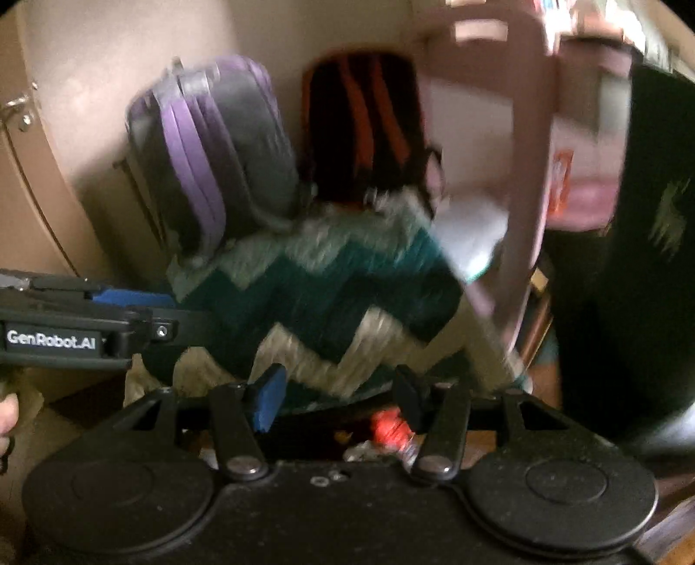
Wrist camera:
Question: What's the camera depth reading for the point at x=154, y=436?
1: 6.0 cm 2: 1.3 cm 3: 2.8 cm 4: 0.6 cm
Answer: 1

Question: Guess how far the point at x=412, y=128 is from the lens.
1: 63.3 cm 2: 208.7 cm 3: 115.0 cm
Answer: 1

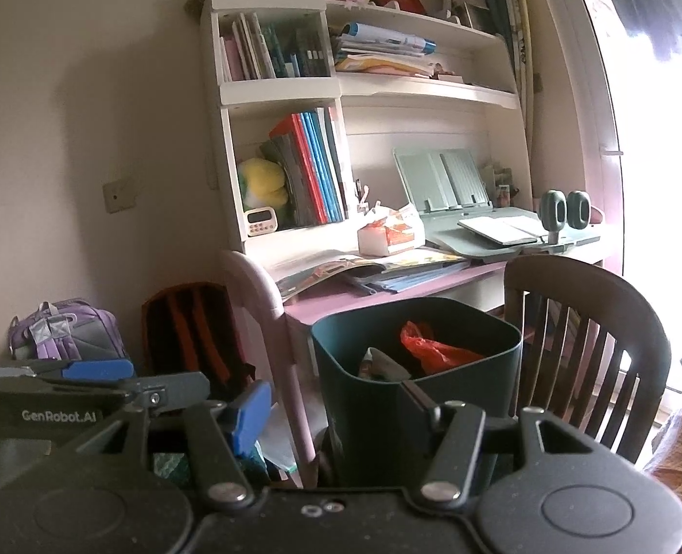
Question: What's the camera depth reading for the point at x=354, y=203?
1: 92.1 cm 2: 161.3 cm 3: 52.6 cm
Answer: 1

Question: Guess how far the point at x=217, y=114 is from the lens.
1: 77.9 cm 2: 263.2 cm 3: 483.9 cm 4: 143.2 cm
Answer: 1

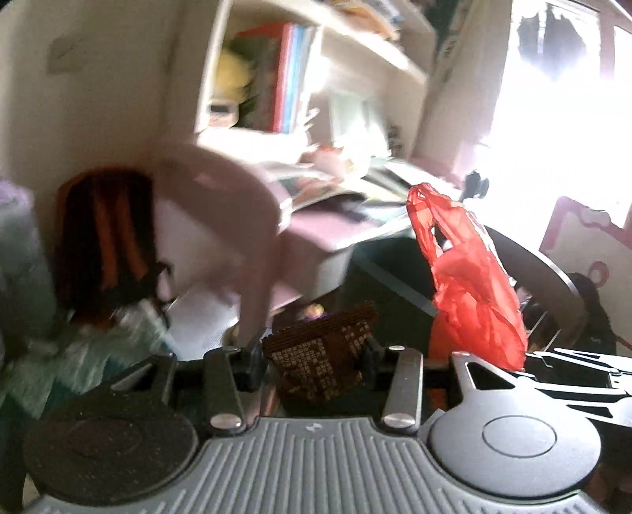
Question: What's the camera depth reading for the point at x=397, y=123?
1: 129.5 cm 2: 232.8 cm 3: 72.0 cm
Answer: 1

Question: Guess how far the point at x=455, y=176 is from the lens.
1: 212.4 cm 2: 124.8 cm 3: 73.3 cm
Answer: 2

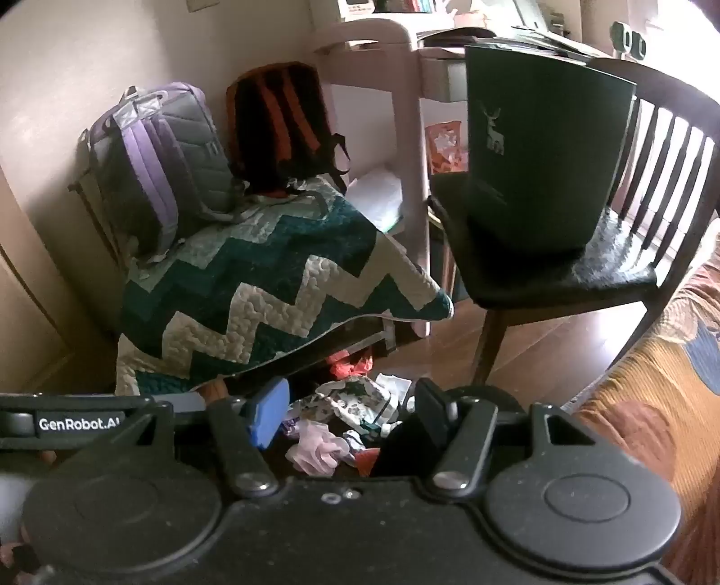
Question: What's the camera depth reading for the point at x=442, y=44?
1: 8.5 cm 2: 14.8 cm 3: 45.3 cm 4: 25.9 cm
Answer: 3

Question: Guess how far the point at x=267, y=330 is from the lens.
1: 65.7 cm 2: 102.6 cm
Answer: 1

